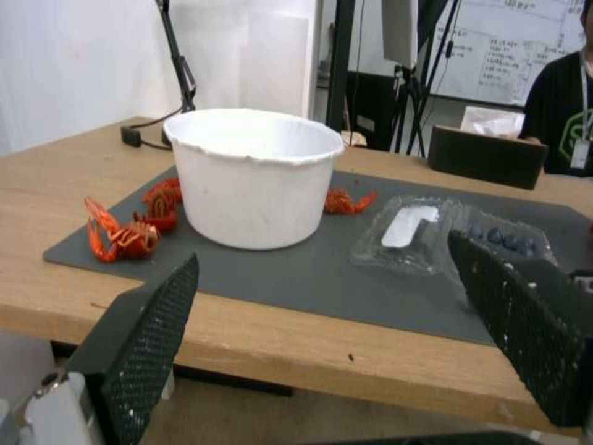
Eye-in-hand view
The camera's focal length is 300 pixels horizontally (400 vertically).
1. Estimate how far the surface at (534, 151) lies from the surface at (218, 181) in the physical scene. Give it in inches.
roughly 27.7 inches
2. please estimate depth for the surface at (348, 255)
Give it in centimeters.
Roughly 36.6 centimeters.
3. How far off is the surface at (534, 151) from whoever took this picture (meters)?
Maybe 0.662 meters.
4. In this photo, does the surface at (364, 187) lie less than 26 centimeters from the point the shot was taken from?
No
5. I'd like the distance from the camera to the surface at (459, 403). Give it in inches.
About 9.0 inches from the camera.
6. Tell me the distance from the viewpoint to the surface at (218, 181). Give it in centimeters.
I'd say 31.5 centimeters.
